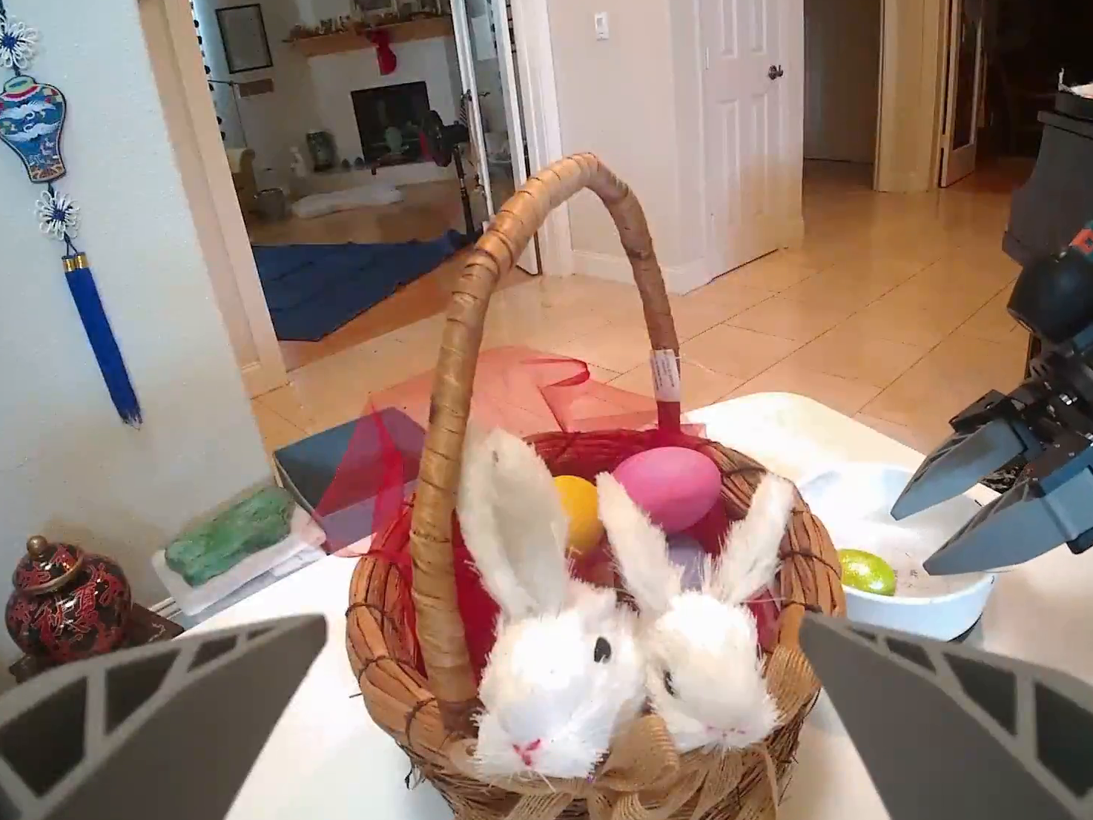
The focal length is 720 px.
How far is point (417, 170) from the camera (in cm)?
458.3
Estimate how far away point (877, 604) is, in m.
0.38
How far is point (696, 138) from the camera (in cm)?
309.2
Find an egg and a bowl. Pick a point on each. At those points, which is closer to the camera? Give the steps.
Egg: at (669, 485), depth ≈ 33.1 cm
Bowl: at (854, 496), depth ≈ 49.1 cm
Compare the depths: 33.1 < 49.1
Closer to the camera: egg
